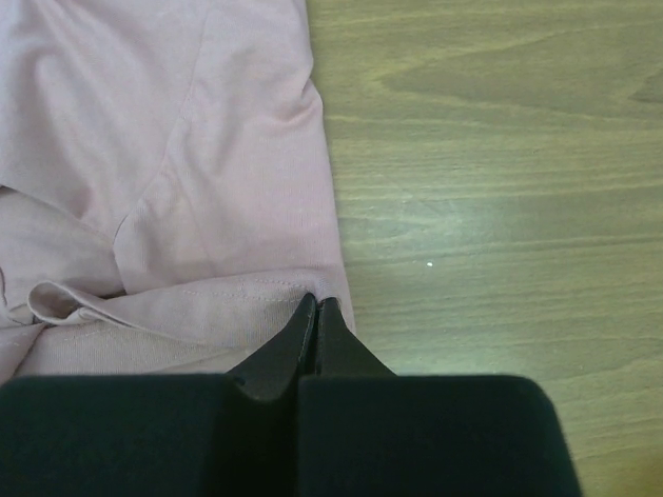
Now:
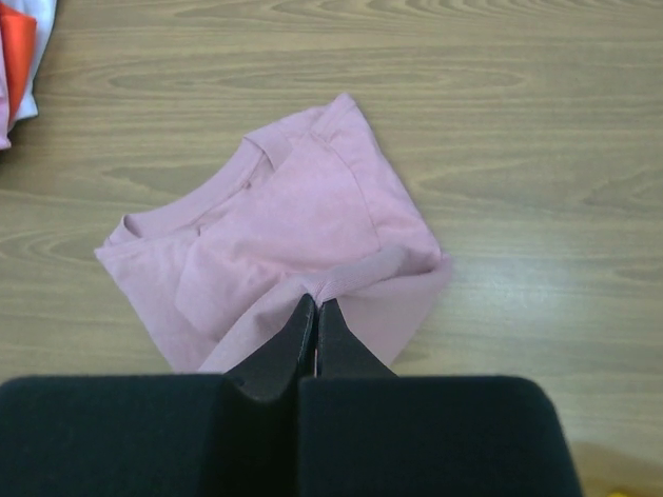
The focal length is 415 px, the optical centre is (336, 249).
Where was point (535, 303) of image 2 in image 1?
[574, 264]
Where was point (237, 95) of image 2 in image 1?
out of view
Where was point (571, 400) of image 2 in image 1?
[629, 400]
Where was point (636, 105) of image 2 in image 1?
out of view
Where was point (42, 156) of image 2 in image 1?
out of view
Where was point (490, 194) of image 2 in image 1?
[498, 93]
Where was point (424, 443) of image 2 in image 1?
on the gripper
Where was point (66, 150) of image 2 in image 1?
out of view
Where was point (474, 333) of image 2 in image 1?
[489, 322]
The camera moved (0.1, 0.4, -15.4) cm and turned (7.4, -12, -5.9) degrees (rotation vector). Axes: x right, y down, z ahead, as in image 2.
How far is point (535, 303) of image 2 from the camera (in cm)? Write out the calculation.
Match in image 1: (574, 264)
Lens distortion: small
Corrected for the turn = (574, 264) rotated by (-7.4, 12, 5.9) degrees = (707, 360)
Shift in x = 707 − 535 = 172 px
Pixels from centre = 707 − 336 = 371 px
Depth = (focal length × move right − pixels from centre × move ahead) ÷ shift = (415 × 0.1 − 371 × (-15.4)) ÷ 172 = (41.5 − (-5713.4)) ÷ 172 = 5754.9 ÷ 172 = 33.5 cm
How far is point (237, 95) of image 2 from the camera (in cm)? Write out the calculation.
Match in image 1: out of view, so can't triangulate
Estimated depth ≈ 38.7 cm
